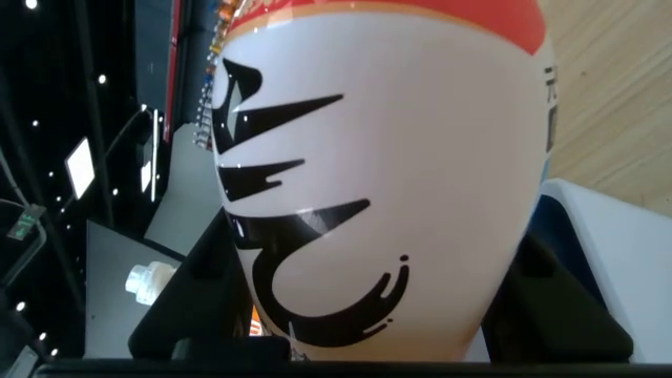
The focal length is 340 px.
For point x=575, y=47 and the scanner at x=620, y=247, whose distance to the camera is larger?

Point x=575, y=47, by depth.

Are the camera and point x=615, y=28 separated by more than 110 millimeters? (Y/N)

Y

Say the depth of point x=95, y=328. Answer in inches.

Estimated at 28.4 inches.

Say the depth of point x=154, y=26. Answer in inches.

Approximately 70.6 inches.

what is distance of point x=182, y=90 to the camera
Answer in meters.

I'd estimate 1.930 meters.

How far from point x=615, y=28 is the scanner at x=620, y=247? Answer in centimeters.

Around 15.8 centimeters, point to point.

